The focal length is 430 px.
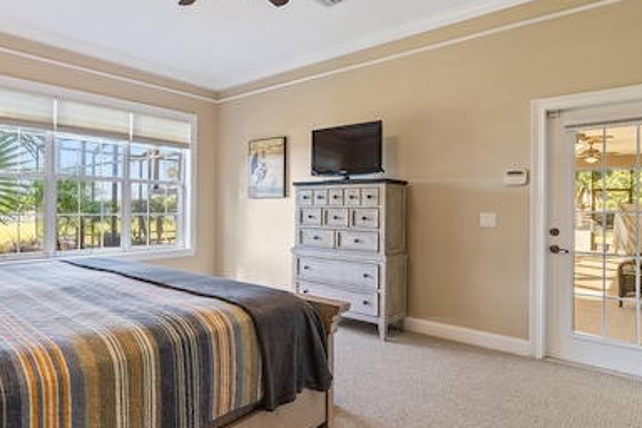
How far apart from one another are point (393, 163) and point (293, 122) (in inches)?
51.6

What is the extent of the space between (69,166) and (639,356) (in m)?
5.03

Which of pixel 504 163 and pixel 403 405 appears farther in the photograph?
pixel 504 163

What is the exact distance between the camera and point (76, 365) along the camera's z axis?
3.66 ft

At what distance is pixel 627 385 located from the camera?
3.28 meters

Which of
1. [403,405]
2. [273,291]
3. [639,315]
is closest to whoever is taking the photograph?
[273,291]

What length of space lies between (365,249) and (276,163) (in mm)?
1679

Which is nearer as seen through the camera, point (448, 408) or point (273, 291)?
point (273, 291)

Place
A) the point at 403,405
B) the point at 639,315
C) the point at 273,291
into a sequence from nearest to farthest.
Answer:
the point at 273,291, the point at 403,405, the point at 639,315

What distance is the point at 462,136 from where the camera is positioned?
13.2 ft

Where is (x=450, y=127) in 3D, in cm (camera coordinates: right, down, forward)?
(108, -77, 408)

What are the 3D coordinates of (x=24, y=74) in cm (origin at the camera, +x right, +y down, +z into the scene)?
(-282, -133, 358)

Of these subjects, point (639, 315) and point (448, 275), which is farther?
point (448, 275)

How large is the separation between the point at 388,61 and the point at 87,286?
350 cm

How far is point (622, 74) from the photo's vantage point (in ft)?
11.3

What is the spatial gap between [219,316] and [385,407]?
4.87 ft

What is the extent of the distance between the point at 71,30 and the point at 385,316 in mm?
3941

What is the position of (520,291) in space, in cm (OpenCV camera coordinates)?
(151, 61, 376)

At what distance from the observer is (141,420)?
1.24 metres

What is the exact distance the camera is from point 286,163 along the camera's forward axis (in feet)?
16.5

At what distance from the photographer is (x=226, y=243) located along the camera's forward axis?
555 cm

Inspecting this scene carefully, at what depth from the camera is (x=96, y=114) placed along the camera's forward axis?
4244 millimetres

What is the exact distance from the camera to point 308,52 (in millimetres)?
4715
